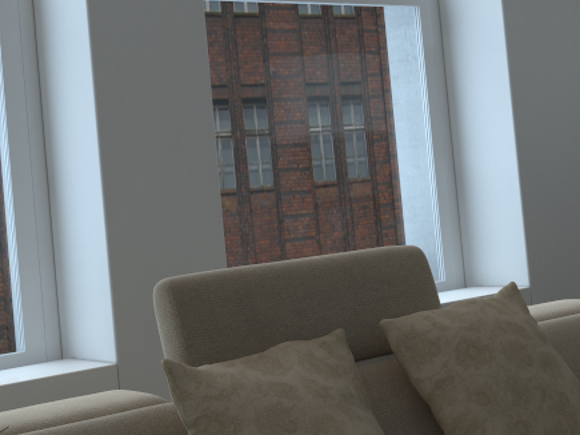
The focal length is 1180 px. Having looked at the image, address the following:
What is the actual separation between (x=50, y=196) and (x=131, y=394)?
1.11 metres

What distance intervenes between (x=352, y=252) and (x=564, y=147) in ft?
6.16

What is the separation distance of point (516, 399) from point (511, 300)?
1.18ft

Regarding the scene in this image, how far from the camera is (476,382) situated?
275cm

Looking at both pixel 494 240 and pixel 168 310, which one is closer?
pixel 168 310

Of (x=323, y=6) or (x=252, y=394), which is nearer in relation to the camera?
(x=252, y=394)

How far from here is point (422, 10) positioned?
4.57 m

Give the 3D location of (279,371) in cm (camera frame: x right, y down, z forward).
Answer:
(-2, 33, 254)

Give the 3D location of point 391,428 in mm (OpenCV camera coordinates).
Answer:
(231, 480, 2727)

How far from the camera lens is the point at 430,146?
4576 mm

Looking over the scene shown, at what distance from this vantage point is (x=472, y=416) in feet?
8.90

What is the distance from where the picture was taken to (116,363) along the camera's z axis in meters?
3.33

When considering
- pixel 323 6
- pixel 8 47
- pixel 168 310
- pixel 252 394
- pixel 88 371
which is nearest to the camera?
pixel 252 394

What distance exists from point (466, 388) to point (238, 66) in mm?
1684

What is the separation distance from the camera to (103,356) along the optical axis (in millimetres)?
3386

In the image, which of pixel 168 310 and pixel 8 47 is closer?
pixel 168 310

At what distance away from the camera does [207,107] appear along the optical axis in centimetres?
354

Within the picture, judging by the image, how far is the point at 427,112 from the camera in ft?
15.0

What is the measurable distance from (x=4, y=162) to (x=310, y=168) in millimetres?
1155

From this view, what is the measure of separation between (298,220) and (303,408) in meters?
1.77

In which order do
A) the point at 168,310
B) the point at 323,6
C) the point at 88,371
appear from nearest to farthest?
1. the point at 168,310
2. the point at 88,371
3. the point at 323,6

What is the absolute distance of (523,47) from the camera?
443 cm

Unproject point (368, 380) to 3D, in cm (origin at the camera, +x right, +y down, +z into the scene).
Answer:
(18, 38, 278)
